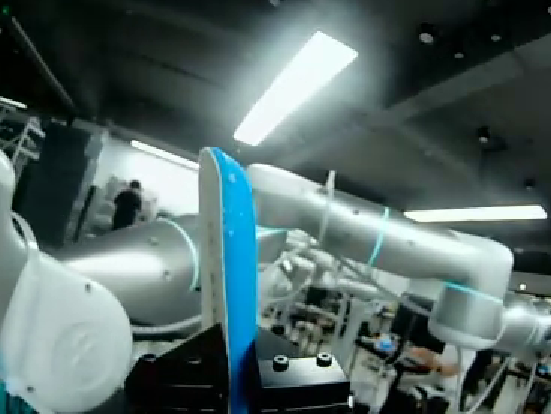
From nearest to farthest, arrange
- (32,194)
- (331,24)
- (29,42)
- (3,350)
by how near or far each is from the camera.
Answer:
(3,350) < (32,194) < (331,24) < (29,42)

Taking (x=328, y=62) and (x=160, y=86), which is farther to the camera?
(x=160, y=86)

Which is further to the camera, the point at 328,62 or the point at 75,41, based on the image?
the point at 75,41

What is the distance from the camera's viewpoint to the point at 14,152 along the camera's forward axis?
2.848m

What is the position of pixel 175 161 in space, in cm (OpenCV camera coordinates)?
(-150.1, -70.4, 462.1)

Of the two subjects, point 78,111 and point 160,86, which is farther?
point 78,111

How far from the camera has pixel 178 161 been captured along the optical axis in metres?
4.642

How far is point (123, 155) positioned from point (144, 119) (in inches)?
25.20

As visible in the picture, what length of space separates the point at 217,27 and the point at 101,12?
1.293 metres

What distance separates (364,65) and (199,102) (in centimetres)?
217.1

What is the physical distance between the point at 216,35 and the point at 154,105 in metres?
1.962

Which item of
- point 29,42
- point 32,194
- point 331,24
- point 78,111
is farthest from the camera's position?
point 78,111

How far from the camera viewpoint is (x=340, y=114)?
321.8cm

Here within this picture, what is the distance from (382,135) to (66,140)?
2982 mm

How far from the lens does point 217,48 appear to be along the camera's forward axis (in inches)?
107.83

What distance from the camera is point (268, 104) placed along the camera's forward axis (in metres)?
2.277

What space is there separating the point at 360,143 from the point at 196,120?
87.64 inches

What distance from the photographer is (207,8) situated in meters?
2.252

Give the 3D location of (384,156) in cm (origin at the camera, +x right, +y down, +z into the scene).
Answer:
(132.2, -60.4, 365.5)

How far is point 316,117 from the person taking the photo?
340.9cm

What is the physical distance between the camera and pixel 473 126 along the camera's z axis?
2611mm

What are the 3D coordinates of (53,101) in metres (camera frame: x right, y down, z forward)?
(-3.283, -1.645, 3.714)

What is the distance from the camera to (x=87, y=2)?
88.49 inches
